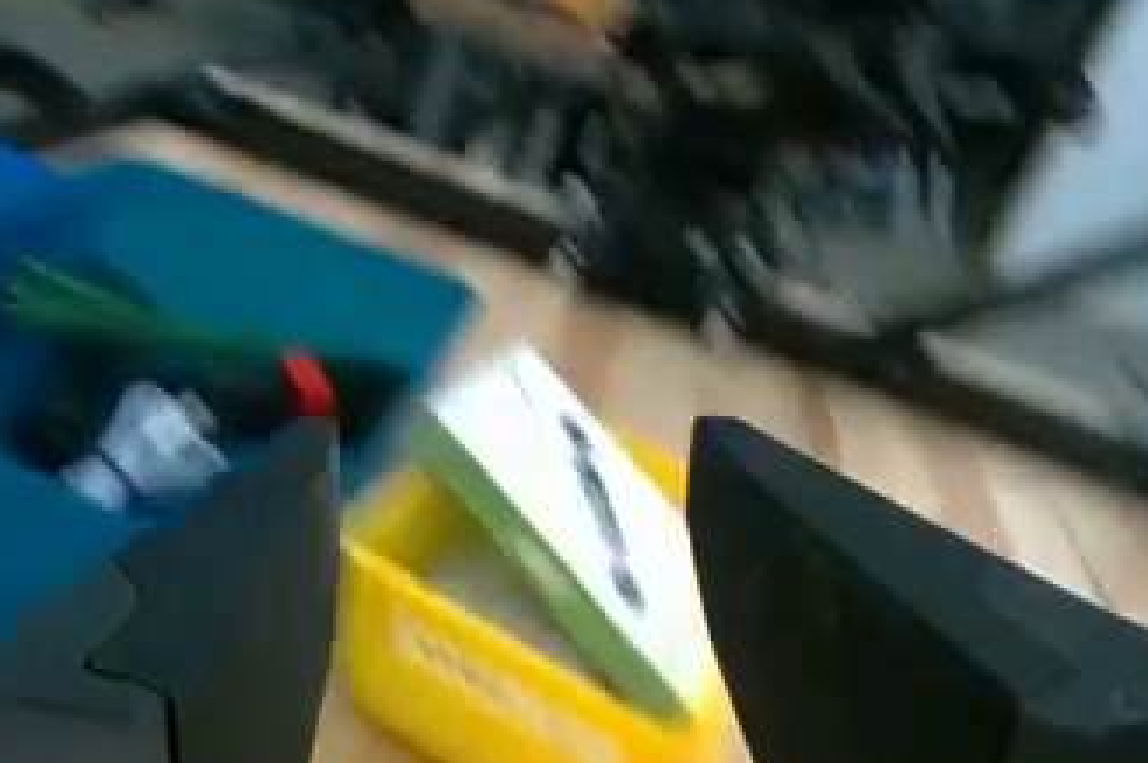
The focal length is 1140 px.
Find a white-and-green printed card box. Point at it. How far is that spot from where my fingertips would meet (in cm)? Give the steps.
Where the fingertips would meet: pixel (523, 470), depth: about 11.0 cm
White-and-green printed card box: pixel (586, 526), depth: about 36.5 cm
Forward = object depth - fingertip depth = 36.5 - 11.0 = 25.5 cm
Right of the fingertips: about 4.4 cm
Down from the fingertips: about 6.3 cm
Straight-line distance = sqrt(forward^2 + right^2 + down^2) = sqrt(25.5^2 + 4.4^2 + 6.3^2) = 26.6 cm
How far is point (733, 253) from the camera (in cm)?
75.1
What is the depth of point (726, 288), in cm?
74.0
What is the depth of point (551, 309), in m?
0.694
